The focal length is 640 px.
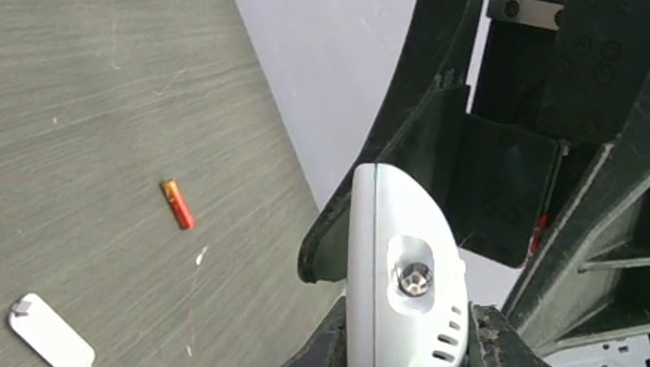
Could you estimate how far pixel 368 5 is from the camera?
2.602 feet

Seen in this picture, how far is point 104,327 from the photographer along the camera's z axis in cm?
45.0

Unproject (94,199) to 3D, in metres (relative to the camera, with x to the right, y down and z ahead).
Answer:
(-0.159, 0.013, 0.484)

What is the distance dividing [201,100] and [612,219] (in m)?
0.543

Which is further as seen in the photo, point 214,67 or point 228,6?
point 228,6

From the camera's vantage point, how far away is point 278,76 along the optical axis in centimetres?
84.0

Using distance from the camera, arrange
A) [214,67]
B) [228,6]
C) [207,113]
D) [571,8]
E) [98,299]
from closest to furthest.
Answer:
[571,8], [98,299], [207,113], [214,67], [228,6]

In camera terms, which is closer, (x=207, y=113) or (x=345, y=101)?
(x=207, y=113)

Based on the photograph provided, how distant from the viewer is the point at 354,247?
0.329 feet

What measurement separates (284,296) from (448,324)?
60.5cm

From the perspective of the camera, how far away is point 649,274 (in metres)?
0.190

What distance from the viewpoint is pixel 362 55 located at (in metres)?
0.809

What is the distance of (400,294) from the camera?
0.317ft

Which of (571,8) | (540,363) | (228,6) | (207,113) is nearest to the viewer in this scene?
(540,363)

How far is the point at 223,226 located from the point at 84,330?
207 millimetres

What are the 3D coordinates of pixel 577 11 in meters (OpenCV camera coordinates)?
(0.083, -0.057, 0.204)

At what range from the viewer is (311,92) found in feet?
2.739

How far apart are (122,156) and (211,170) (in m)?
0.123

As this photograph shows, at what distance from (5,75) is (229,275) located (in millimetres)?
248

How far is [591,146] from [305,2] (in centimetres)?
64.7

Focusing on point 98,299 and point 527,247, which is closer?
point 527,247

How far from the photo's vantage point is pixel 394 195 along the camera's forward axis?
0.336 ft

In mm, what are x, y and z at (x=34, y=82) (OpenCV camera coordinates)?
(-190, -66, 470)
